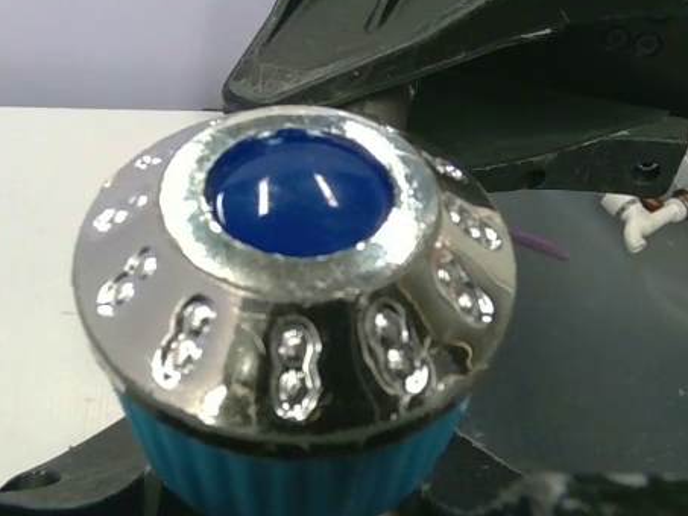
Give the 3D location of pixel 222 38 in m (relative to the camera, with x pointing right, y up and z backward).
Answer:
(-0.147, 0.263, -0.795)

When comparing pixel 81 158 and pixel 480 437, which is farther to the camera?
pixel 81 158

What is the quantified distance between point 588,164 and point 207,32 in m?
0.684

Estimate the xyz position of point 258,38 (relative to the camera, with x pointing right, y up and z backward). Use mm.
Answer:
(-19, 50, -151)

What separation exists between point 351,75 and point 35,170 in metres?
0.652

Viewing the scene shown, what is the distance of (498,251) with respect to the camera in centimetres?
6.7

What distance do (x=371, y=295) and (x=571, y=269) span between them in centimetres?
71.7

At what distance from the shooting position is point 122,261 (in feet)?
0.207

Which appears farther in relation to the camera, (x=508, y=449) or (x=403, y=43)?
(x=508, y=449)

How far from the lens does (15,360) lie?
1.819 ft

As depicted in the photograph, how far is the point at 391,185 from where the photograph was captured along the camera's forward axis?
2.61 inches

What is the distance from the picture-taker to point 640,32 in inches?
6.71

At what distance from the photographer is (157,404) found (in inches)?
2.23

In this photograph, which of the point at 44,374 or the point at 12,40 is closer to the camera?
the point at 44,374

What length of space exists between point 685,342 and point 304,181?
72.5cm

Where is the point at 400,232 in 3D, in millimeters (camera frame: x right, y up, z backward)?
(5, 2, -62)

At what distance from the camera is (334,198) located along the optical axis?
0.067 m

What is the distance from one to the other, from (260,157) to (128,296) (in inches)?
0.81

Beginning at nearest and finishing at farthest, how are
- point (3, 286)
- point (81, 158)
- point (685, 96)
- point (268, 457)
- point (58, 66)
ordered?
point (268, 457) → point (685, 96) → point (3, 286) → point (81, 158) → point (58, 66)

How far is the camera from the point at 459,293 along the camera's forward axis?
2.43 inches

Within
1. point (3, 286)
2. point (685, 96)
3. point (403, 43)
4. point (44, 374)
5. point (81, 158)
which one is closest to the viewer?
point (403, 43)

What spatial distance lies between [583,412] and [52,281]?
0.514m

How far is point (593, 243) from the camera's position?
763 mm
